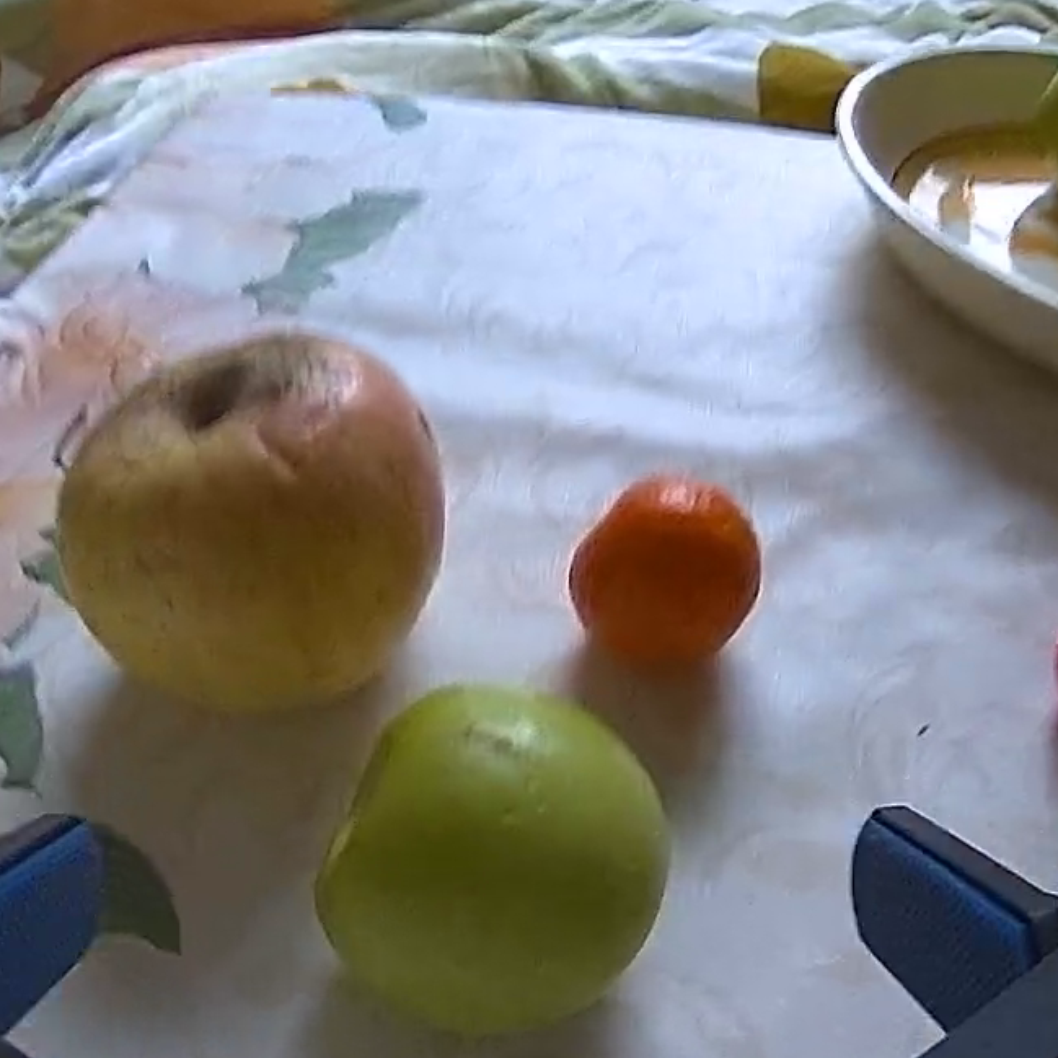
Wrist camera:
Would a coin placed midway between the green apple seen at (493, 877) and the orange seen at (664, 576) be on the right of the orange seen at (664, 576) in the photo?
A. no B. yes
A. no
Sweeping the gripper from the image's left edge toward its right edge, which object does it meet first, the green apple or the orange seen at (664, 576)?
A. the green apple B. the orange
A. the green apple
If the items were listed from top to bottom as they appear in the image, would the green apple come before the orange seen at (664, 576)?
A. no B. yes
A. no
